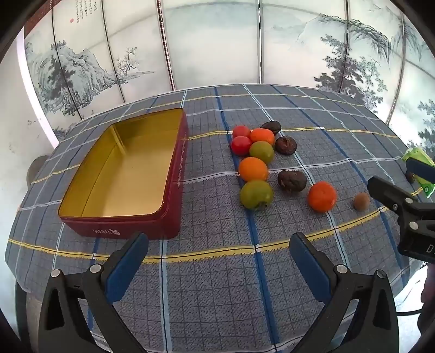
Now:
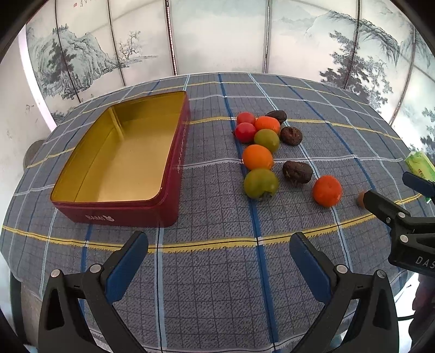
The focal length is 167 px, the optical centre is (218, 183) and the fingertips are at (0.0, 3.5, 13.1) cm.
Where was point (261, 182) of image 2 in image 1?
[256, 193]
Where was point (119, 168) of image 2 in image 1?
[123, 184]
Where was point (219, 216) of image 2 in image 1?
[218, 227]
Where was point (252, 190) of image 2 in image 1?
[248, 201]
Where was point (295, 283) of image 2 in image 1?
[293, 287]
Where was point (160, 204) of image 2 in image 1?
[163, 217]
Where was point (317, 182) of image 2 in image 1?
[312, 189]
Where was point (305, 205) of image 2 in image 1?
[301, 212]
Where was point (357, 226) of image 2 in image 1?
[354, 228]
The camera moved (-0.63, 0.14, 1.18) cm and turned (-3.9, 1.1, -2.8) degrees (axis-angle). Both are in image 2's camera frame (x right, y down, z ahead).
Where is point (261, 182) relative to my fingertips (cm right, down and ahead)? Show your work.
Match in image 1: (256, 193)
Lens distortion: small
Without the rotation = (256, 193) rotated by (3.9, -1.1, 2.8) degrees = (252, 183)
Parallax in x = 252 - 261 = -9 px, too small to triangulate
Estimated depth: about 16.3 cm
Right of the camera: about 4.4 cm
Down from the camera: about -0.1 cm
Offset = (right, down, depth) - fingertips = (4.4, -0.1, 16.3) - (0.0, 3.5, 13.1) = (4.4, -3.6, 3.2) cm
If I closed now, would that point be between the fingertips? no
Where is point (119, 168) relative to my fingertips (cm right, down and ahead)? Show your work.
Match in image 1: (123, 184)
Lens distortion: too large to triangulate
Estimated depth: about 22.0 cm
Right of the camera: about -14.8 cm
Down from the camera: about -2.3 cm
Offset = (right, down, depth) - fingertips = (-14.8, -2.3, 22.0) - (0.0, 3.5, 13.1) = (-14.8, -5.8, 8.9) cm
If I closed now, would that point be between the fingertips? no
